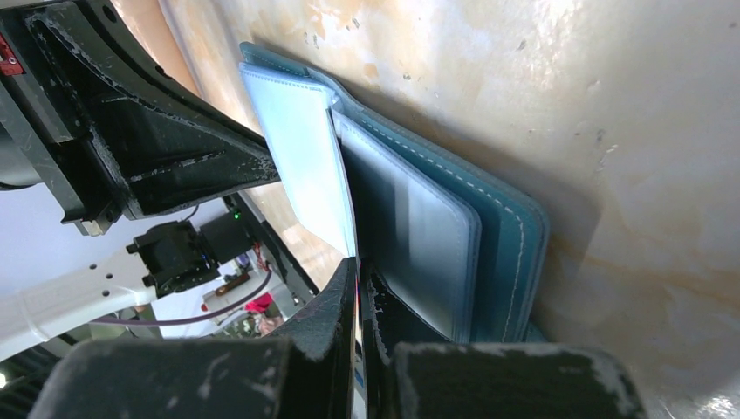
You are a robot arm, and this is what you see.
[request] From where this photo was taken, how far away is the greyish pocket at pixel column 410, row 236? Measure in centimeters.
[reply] 12.0
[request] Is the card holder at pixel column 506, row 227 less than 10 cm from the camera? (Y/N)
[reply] Y
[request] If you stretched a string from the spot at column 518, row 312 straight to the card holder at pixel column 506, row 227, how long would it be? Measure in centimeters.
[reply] 2.4
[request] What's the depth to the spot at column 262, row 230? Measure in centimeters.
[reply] 49.1
